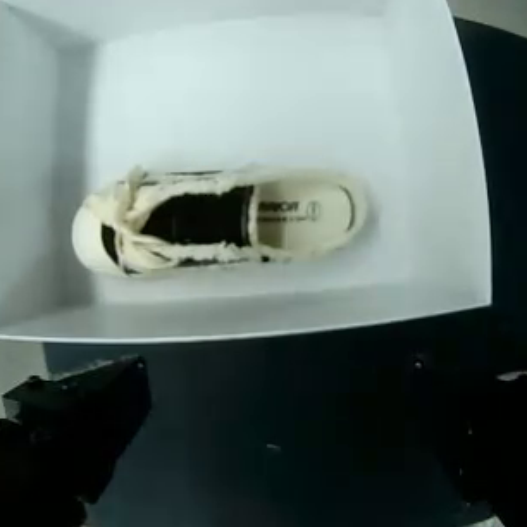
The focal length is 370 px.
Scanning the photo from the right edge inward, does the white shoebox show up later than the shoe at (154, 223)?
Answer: no
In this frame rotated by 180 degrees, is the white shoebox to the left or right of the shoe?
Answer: left
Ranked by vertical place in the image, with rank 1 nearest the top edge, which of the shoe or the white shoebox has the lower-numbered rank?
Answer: the white shoebox
